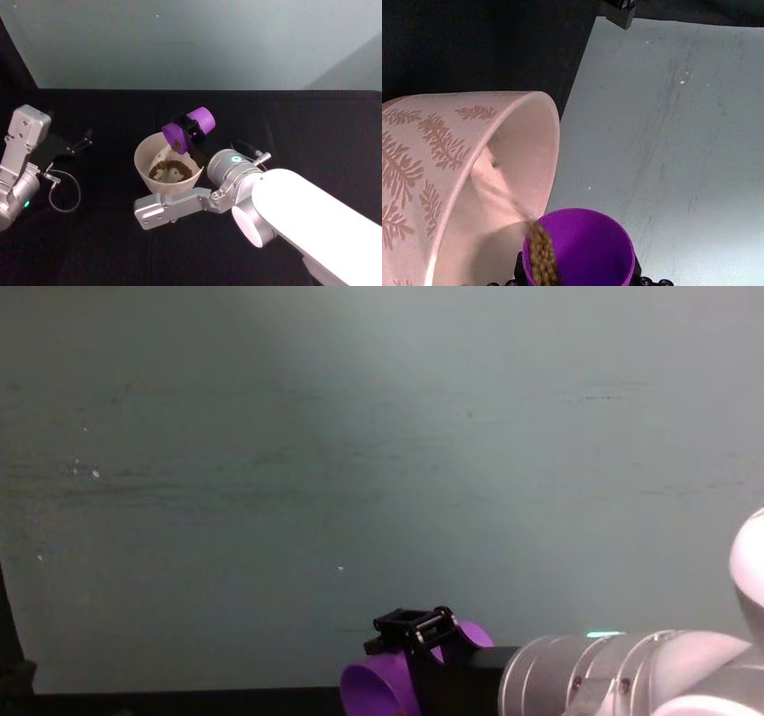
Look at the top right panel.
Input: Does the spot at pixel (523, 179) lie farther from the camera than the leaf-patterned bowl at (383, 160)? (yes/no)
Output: Yes.
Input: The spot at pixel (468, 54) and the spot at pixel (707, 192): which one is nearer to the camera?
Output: The spot at pixel (468, 54).
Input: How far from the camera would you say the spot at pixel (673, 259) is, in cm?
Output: Around 67 cm.
